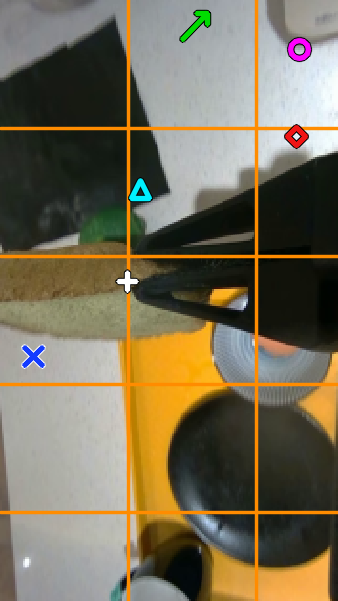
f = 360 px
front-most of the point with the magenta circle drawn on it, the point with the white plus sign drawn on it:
point with the white plus sign drawn on it
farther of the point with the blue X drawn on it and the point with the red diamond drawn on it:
point with the blue X drawn on it
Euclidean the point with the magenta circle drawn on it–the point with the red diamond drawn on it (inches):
3.8
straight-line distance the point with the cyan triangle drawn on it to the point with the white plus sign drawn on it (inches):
15.4
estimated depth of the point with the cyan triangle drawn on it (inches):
18.8
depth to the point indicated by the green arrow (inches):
17.3
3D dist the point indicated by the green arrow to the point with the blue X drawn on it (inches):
20.5
